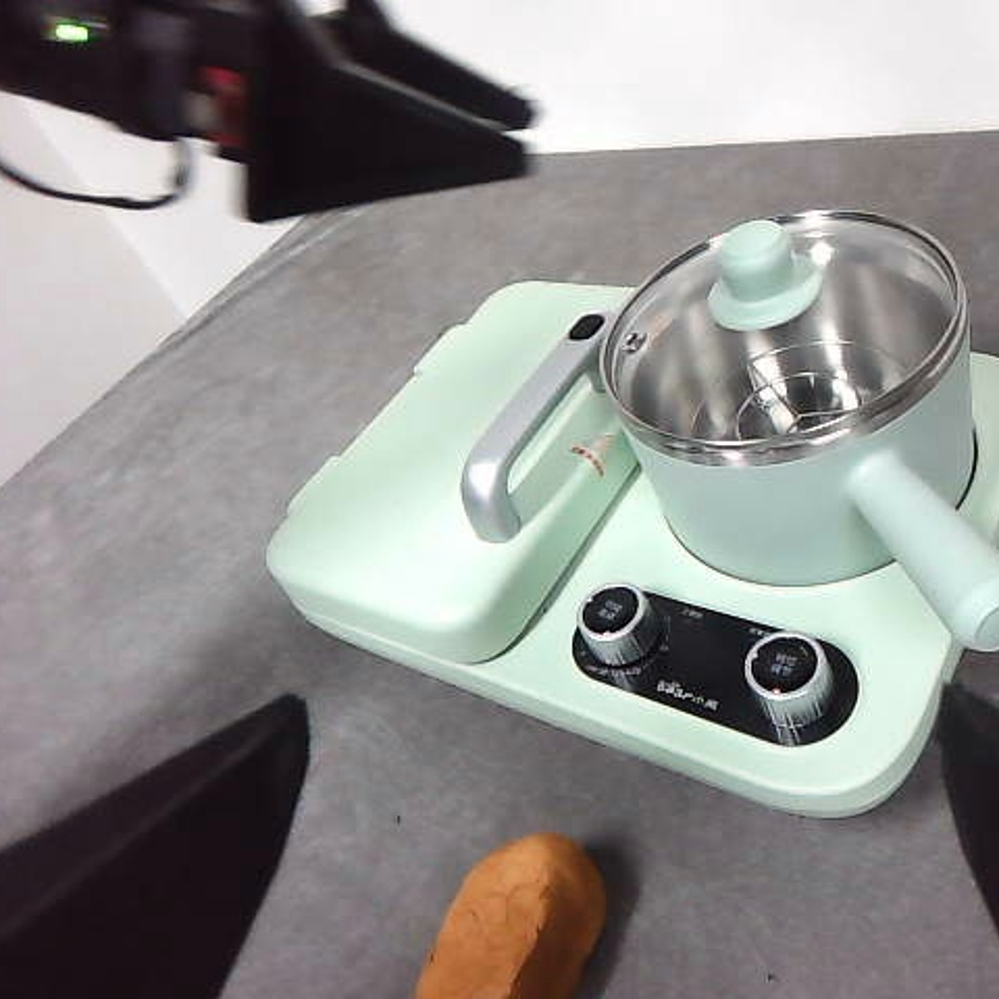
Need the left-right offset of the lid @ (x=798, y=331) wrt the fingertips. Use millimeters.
Estimate: 77 millimeters right.
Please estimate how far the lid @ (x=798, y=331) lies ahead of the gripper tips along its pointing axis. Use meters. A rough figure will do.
About 0.30 meters along the axis.
